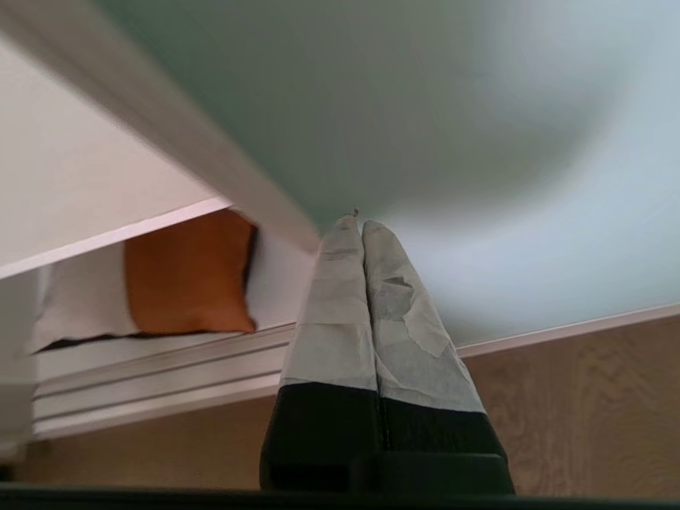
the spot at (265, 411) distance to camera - 80 cm.
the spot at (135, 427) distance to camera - 85 cm.
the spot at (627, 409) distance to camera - 68 cm.
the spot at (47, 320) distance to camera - 72 cm.
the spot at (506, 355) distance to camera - 73 cm.
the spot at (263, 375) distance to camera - 75 cm.
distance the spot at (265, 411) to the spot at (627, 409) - 56 cm.
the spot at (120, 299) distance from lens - 70 cm.
